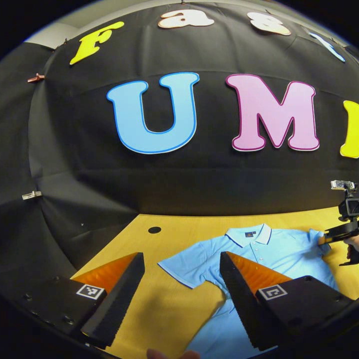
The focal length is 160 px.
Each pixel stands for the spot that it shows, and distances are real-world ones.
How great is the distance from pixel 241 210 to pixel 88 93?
845 millimetres

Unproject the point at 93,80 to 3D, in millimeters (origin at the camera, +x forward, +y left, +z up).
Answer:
(459, 351, 455)

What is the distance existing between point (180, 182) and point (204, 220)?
0.223 metres

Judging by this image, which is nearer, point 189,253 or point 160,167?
point 189,253

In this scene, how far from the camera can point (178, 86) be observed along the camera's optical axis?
440 mm

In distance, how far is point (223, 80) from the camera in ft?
1.366

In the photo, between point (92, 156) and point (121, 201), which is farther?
point (121, 201)

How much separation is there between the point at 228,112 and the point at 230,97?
57 mm

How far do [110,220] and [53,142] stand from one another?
1.688 ft

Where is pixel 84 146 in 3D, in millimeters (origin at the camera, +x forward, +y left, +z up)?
(582, 405, 162)

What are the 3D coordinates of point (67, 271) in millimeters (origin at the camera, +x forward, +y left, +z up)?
(534, 584, -536)

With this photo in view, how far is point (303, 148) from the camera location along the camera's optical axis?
433 mm

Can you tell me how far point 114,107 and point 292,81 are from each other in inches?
26.30

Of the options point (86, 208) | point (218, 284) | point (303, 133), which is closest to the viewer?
point (218, 284)

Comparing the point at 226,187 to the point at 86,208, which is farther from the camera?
the point at 86,208

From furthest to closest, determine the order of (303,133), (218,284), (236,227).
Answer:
(236,227) → (303,133) → (218,284)

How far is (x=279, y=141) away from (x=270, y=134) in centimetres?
4.3

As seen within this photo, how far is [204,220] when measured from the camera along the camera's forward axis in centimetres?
65.8

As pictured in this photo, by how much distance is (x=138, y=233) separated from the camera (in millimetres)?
598

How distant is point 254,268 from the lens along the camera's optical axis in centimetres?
10.1

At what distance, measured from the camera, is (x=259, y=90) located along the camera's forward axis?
0.403 m

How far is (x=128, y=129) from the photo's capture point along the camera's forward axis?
20.53 inches

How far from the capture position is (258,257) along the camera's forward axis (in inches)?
14.32
